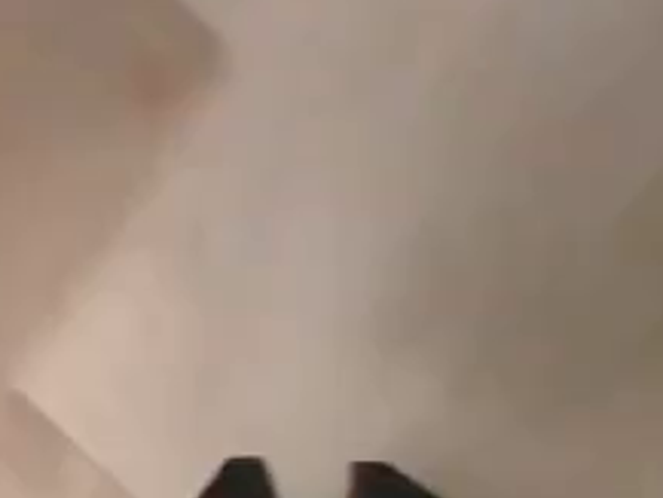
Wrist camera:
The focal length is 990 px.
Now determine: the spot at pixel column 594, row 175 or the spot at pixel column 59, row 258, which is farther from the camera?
The spot at pixel column 59, row 258.
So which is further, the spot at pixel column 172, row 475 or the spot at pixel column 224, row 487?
The spot at pixel column 172, row 475.
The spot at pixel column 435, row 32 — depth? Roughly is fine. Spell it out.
One hundred six millimetres.
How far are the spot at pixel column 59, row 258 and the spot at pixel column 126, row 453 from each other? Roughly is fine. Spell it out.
Thirty-one millimetres.
